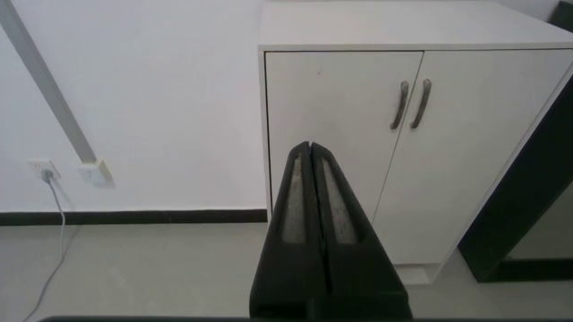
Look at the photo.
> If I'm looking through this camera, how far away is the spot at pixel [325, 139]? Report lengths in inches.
22 in
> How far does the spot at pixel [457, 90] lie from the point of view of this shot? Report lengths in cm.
52 cm
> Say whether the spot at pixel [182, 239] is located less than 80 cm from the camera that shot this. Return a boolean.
false
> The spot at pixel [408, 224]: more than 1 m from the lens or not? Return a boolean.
false
